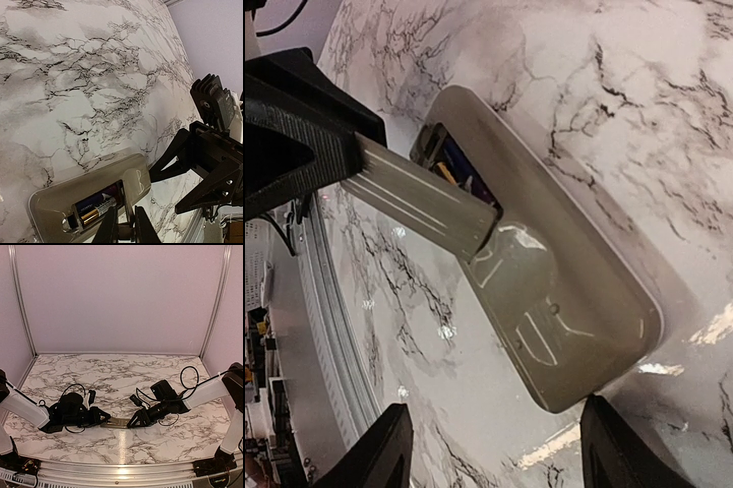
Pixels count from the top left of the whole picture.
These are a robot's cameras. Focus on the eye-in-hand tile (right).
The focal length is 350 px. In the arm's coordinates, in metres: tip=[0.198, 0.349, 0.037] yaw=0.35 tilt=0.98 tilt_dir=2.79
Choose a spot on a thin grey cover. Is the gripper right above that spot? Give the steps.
Thin grey cover: pixel (427, 198)
Going straight down, the gripper lands at: (557, 394)
Error right in the image ≈ -0.019 m
Error up in the image ≈ 0.065 m
Image right, in the arm's axes = (cos(yaw), sin(yaw)) = (cos(0.35), sin(0.35)) = (0.939, 0.343)
Image up, in the arm's axes = (-sin(yaw), cos(yaw)) = (-0.343, 0.939)
Move = error right × image right + error up × image up = -0.019 × (0.939, 0.343) + 0.065 × (-0.343, 0.939) = (-0.040, 0.055) m
New position = tip + move = (0.198, 0.349) + (-0.040, 0.055) = (0.158, 0.404) m
Distance to move = √((-0.040)² + 0.055²) = 0.068 m
Lined up (within 0.02 m)? 0.068 ≥ 0.02, so no
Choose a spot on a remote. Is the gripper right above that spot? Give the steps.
Remote: pixel (466, 173)
Going straight down, the gripper lands at: (557, 394)
Error right in the image ≈ -0.021 m
Error up in the image ≈ 0.078 m
Image right, in the arm's axes = (cos(yaw), sin(yaw)) = (cos(0.35), sin(0.35)) = (0.939, 0.343)
Image up, in the arm's axes = (-sin(yaw), cos(yaw)) = (-0.343, 0.939)
Move = error right × image right + error up × image up = -0.021 × (0.939, 0.343) + 0.078 × (-0.343, 0.939) = (-0.046, 0.066) m
New position = tip + move = (0.198, 0.349) + (-0.046, 0.066) = (0.152, 0.415) m
Distance to move = √((-0.046)² + 0.066²) = 0.080 m
Lined up (within 0.02 m)? 0.080 ≥ 0.02, so no
